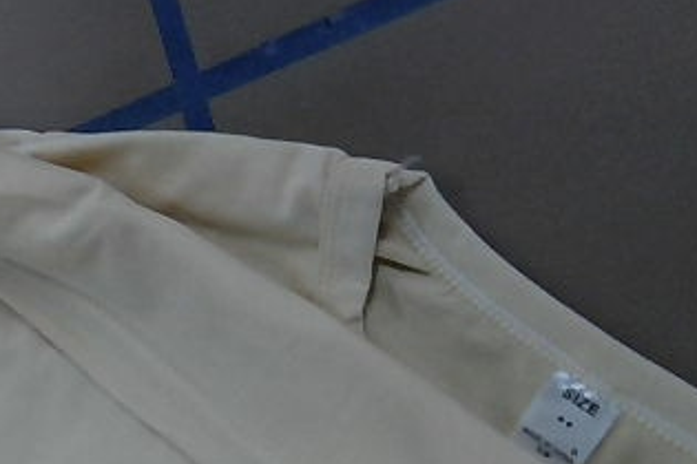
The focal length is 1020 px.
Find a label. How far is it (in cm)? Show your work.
Pixel: (567, 423)
Edges: (543, 455), (593, 387)
Apparent span = √((593 − 543)² + (455 − 387)²) = 84 px
Physical span ≈ 2.4 cm
Depth = focal length × physical span ÷ apparent span = 1020 × 2.4 ÷ 84 = 29.1 cm
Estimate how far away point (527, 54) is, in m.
0.29
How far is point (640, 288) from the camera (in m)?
0.28
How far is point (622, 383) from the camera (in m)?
0.28
